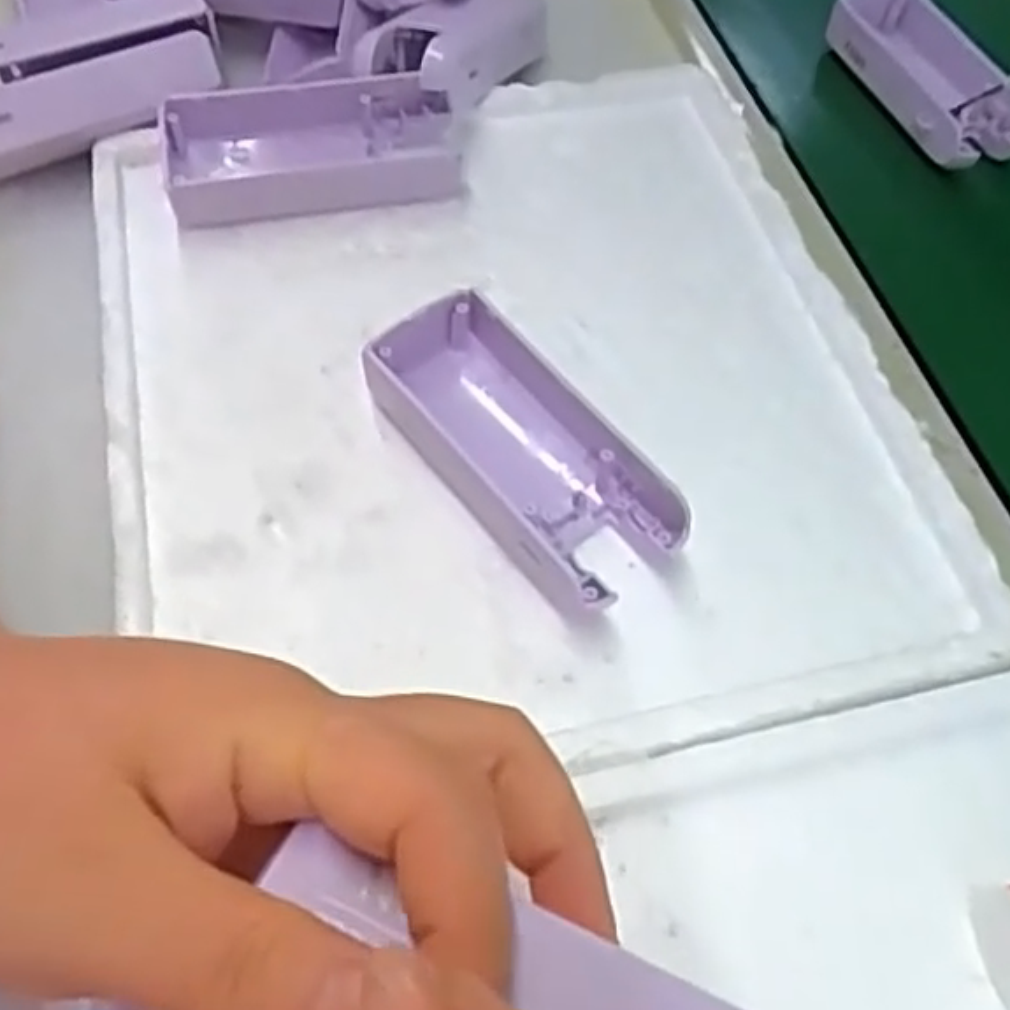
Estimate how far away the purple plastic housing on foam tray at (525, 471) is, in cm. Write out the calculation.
Edge pixels: (407, 315), (658, 566)
Real size ≈ 10.9 cm
Size in the image = √((658 − 407)² + (566 − 315)²) = 355 px
Focal length ≈ 1070 px
Distance = focal length × real size / size in the image = 1070 × 10.9 / 355 = 32.9 cm
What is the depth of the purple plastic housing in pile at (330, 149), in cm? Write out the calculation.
Edge pixels: (165, 165), (465, 129)
Real size ≈ 11.4 cm
Size in the image = √((465 − 165)² + (165 − 129)²) = 302 px
Distance = focal length × real size / size in the image = 1070 × 11.4 / 302 = 40.4 cm
